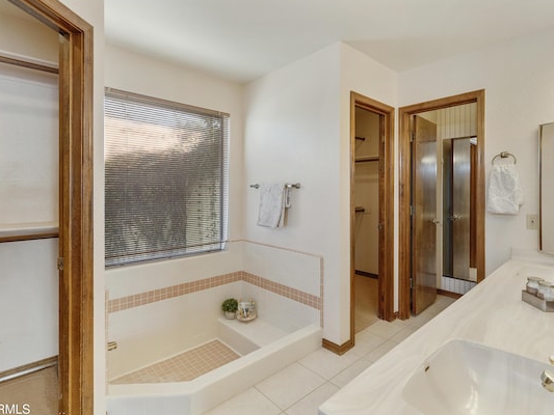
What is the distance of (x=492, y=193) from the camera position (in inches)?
80.3

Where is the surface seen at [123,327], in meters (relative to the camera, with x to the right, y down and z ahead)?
(-1.22, 0.95, 2.26)

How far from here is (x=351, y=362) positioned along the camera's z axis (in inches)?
81.0

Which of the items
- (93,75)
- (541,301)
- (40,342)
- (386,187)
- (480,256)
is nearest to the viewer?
(541,301)

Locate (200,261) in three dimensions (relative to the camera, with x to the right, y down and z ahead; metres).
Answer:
(-0.74, 0.53, 2.73)

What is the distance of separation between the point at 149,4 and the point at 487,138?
2.58 m

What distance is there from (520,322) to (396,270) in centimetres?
169

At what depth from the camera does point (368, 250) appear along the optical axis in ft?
13.7

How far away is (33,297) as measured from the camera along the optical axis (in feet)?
5.71

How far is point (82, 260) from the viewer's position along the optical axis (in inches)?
52.1

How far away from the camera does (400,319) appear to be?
2.67 m

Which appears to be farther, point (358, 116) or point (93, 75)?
point (358, 116)

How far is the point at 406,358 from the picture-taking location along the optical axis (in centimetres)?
79

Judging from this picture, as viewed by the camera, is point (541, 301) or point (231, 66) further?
point (231, 66)

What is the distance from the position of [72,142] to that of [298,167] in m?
1.62

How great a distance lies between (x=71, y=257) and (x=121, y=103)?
1563mm

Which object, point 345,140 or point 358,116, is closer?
point 345,140

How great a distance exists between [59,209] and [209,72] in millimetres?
1931

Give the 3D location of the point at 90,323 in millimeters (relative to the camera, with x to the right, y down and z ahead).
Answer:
(-875, 547, 1346)

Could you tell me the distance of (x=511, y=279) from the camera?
151 cm

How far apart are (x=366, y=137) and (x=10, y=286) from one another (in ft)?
13.4

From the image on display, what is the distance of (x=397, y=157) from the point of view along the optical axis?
2.62 m

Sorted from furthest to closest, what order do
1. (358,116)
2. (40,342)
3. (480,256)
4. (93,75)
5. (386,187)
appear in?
(358,116)
(386,187)
(480,256)
(40,342)
(93,75)
